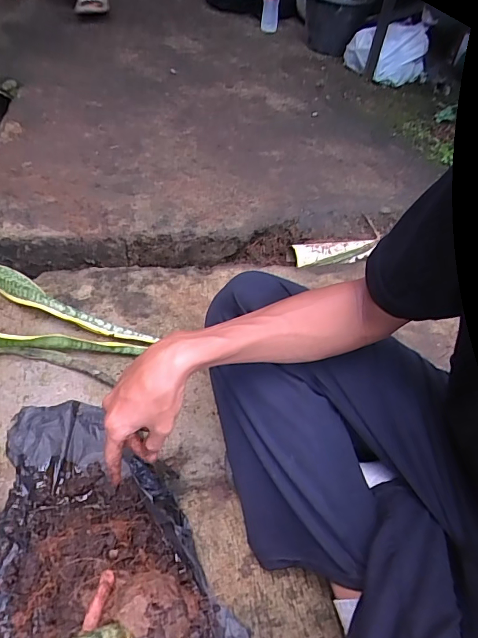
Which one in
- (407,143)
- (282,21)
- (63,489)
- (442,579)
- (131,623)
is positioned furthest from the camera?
(282,21)

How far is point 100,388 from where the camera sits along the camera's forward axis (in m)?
0.689

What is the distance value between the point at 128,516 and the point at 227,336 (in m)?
0.299

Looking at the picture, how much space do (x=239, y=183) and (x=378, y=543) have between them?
89.3 cm

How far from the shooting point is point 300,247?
100.2 centimetres

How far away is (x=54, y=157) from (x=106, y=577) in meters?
1.059

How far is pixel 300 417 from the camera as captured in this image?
49.6 cm

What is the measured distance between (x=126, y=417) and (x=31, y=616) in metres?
0.291

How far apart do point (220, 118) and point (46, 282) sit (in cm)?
76.9

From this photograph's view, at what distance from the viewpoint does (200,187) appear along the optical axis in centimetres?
109.2

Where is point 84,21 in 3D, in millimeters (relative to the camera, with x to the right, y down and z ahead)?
(-610, -1175, 1709)

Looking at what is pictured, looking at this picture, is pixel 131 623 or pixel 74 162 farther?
pixel 74 162

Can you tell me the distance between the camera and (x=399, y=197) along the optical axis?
1122 mm

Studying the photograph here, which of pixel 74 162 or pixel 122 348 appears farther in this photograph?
pixel 74 162

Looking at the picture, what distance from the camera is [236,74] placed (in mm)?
1451

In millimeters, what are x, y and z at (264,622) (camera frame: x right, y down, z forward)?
(30, 362, 516)

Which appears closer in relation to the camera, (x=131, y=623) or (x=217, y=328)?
(x=131, y=623)

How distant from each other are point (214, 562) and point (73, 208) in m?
0.803

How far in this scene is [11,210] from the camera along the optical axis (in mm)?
995

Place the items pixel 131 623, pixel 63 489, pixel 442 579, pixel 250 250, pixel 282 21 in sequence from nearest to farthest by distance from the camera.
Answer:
1. pixel 131 623
2. pixel 442 579
3. pixel 63 489
4. pixel 250 250
5. pixel 282 21

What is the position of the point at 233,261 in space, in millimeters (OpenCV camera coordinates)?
(-13, -139, 1047)

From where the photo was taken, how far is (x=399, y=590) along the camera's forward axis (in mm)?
415

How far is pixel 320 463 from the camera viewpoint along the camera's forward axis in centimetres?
48.9
